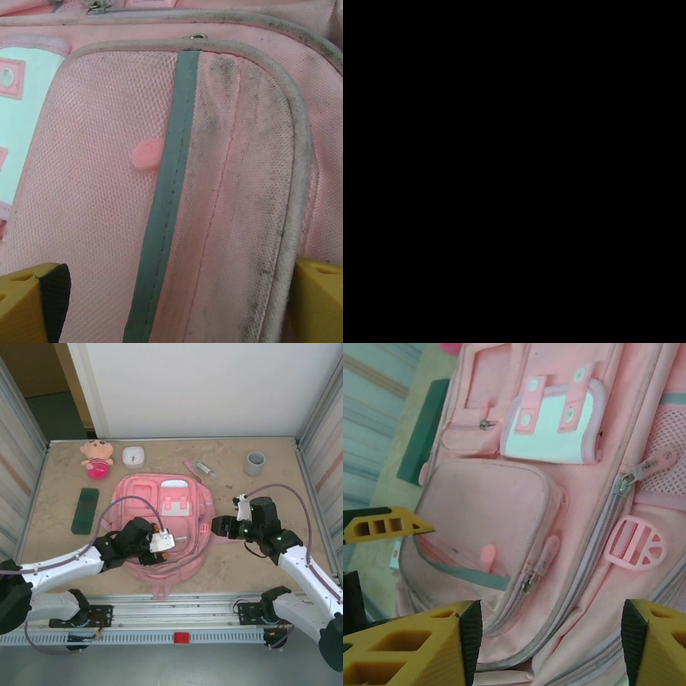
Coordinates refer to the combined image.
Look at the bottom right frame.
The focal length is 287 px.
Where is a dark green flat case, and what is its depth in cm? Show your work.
Location: (420, 439)
Edges: (407, 482), (443, 378)
Size in the image = sqrt((443 - 407)^2 + (482 - 378)^2) = 110 px
Physical size: about 19.6 cm
Depth = focal length * physical size / size in the image = 287 * 19.6 / 110 = 51.1 cm
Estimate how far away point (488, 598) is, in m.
0.214
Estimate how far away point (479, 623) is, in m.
0.092
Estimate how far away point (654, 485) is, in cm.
19.3
